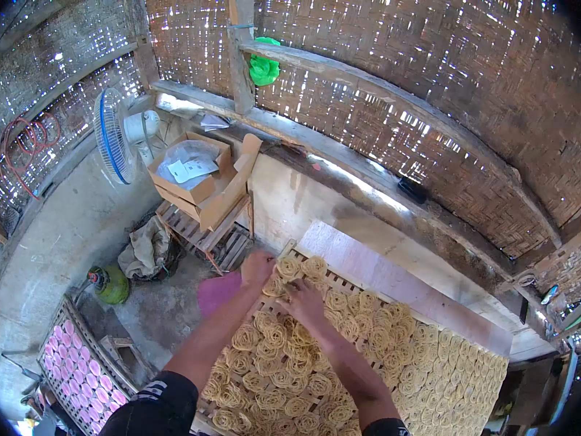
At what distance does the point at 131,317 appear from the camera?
1.005 metres

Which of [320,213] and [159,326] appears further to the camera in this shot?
[159,326]

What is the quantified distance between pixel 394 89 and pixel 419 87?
0.299 ft

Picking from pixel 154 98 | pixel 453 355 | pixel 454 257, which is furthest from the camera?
pixel 154 98

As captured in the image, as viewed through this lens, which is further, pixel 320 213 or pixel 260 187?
pixel 260 187

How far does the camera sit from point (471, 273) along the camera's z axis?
2.106 ft

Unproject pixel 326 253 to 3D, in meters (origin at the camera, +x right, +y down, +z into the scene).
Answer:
(0.112, 0.112, 0.688)

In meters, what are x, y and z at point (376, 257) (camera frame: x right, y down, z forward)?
(0.286, 0.131, 0.696)

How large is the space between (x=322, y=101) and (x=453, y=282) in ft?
2.816

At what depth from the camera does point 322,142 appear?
0.717 meters

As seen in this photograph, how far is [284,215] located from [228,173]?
1.108ft

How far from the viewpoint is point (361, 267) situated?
2.222 feet

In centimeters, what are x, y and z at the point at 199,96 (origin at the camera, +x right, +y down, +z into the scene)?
(-38.6, -51.8, 79.1)

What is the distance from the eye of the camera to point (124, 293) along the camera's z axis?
1.000 meters

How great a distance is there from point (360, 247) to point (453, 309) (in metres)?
0.450

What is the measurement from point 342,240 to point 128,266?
4.046ft

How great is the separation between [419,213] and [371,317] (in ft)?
1.219

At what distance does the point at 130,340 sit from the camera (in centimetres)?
90.5

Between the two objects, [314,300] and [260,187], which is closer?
[314,300]

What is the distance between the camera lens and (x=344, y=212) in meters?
0.801

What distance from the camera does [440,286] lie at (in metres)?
0.744

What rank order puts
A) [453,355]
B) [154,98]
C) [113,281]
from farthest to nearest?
[113,281] > [154,98] > [453,355]

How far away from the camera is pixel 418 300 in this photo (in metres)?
0.616
